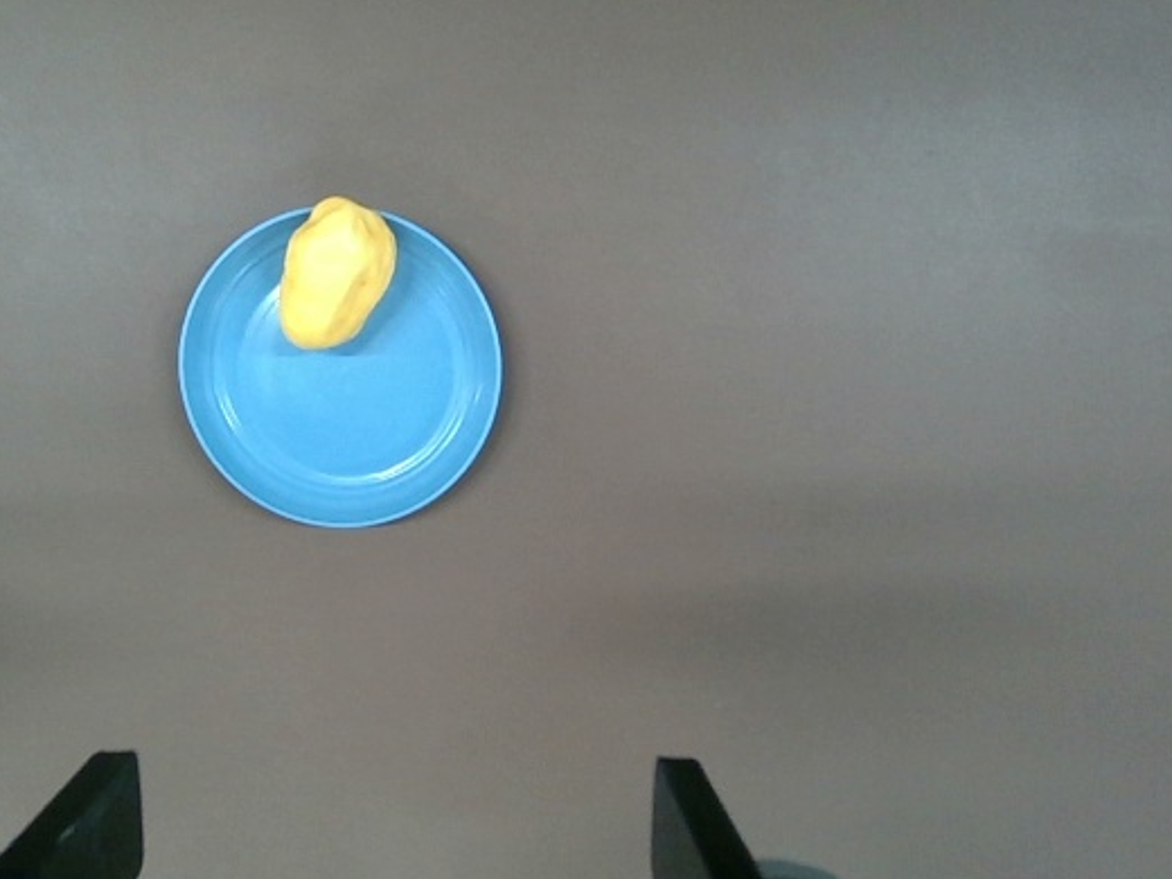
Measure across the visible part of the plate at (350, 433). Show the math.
Actual size ≈ 20.1 cm
Edges: (179, 367), (501, 367)
Size in pixels = 501 − 179 = 322 px
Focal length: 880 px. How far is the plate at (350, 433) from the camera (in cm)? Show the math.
Distance = focal length × actual size ÷ size in pixels = 880 × 20.1 ÷ 322 = 54.9 cm
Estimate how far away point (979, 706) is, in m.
0.597
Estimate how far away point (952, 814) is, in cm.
60.8
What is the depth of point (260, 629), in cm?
59.2
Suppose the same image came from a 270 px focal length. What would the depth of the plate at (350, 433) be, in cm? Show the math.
Distance = focal length × actual size ÷ size in pixels = 270 × 20.1 ÷ 322 = 16.9 cm
